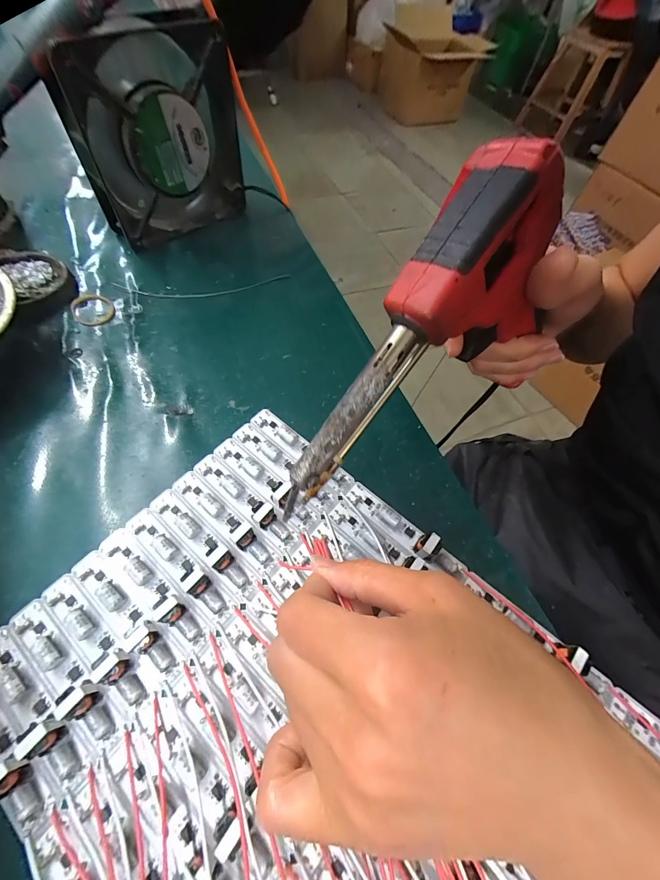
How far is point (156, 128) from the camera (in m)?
0.251
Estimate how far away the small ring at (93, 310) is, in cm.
26.2
